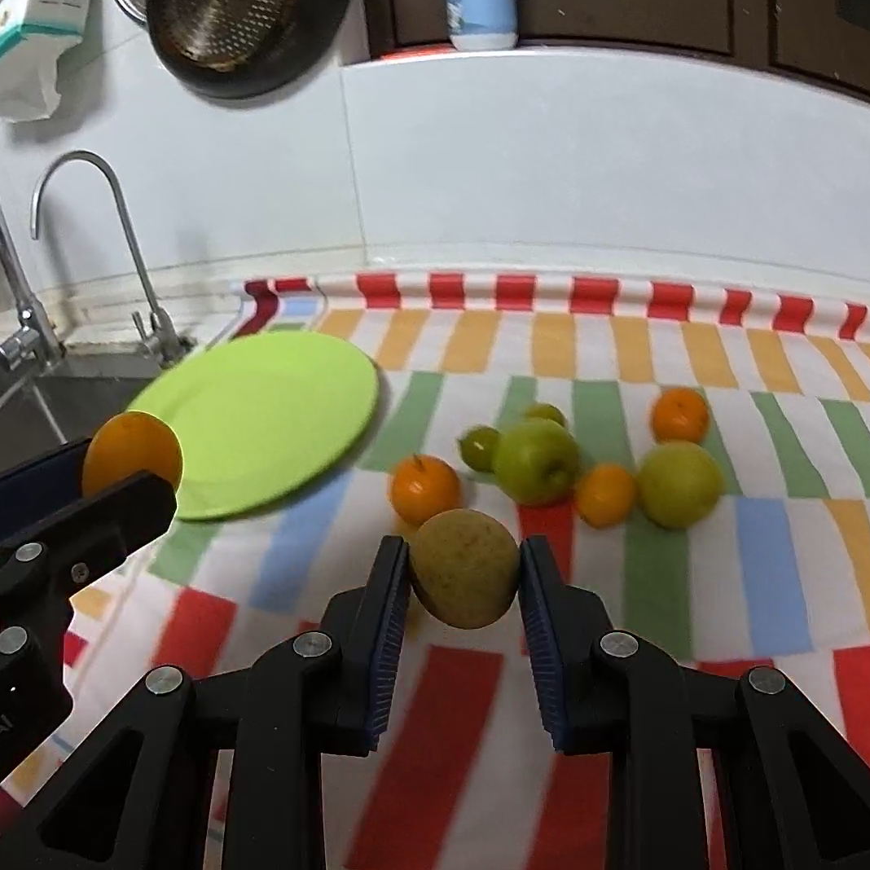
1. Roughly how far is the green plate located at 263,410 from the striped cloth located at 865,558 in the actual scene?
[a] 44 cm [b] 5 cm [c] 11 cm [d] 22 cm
[a]
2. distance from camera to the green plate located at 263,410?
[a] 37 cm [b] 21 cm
[a]
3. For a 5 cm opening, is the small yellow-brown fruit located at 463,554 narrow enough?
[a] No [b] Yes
[b]
